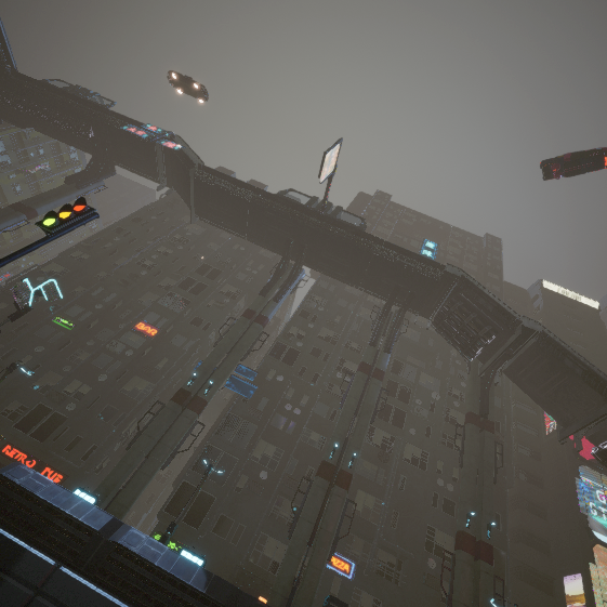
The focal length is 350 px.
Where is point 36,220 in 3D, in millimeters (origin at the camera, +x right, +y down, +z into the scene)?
(-49306, -15237, 66012)

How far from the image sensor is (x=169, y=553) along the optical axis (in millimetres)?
14411

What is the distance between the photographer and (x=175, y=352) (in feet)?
110

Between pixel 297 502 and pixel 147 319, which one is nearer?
pixel 297 502

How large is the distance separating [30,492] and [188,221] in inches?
1569

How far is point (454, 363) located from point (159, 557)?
3494 cm

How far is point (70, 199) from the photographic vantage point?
1430 inches

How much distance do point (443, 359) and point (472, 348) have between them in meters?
13.3

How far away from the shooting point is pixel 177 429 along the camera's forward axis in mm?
21449

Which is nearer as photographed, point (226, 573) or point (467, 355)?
point (226, 573)

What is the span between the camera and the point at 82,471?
24983 mm

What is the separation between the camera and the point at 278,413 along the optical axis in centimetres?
3095

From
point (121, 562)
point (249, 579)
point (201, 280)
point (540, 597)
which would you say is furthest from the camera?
point (201, 280)

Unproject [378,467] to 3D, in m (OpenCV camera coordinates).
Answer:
(6.43, 14.18, 29.05)

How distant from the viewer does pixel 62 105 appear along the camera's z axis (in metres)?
37.8

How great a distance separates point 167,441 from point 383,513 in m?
17.1

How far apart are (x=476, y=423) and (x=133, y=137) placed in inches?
1638

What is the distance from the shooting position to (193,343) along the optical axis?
112 feet

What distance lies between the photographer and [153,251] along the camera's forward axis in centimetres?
4089

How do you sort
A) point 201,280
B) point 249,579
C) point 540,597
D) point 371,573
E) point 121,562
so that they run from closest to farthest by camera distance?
point 121,562 < point 249,579 < point 371,573 < point 540,597 < point 201,280

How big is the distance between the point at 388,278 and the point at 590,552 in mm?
27399

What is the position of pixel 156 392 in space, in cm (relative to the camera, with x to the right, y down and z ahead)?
(-1286, 782, 3038)

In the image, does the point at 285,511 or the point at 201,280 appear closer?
the point at 285,511
